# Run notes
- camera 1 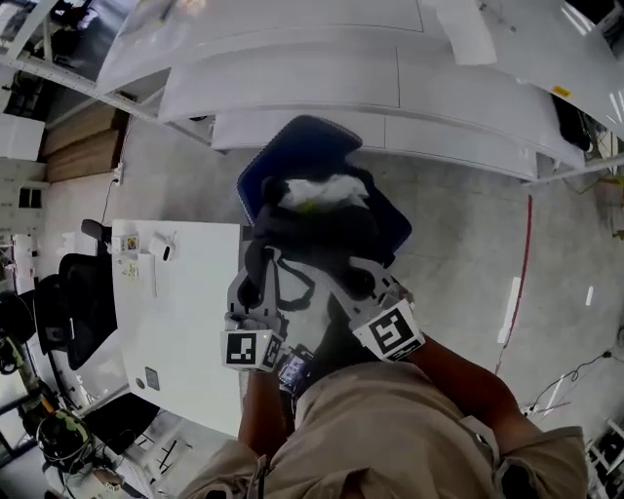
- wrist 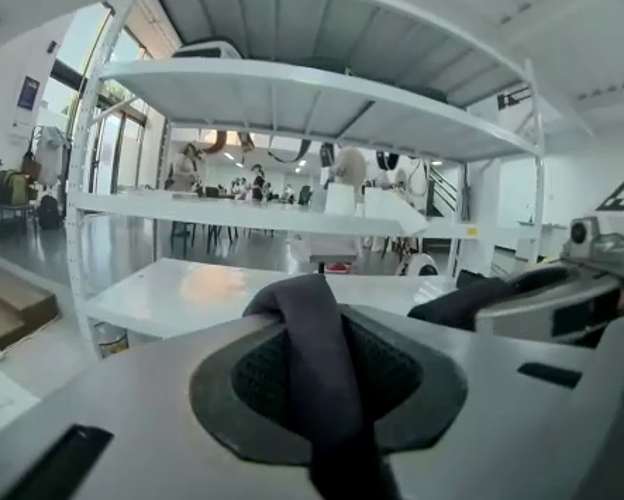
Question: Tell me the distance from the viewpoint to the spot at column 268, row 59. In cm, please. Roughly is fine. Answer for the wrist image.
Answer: 93 cm from the camera.

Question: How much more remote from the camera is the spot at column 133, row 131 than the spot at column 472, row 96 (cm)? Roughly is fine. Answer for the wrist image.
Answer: It's 315 cm deeper.

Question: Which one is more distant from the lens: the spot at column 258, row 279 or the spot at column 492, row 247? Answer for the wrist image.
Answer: Farther: the spot at column 492, row 247

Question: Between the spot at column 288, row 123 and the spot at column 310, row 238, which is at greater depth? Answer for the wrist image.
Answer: The more distant is the spot at column 310, row 238.

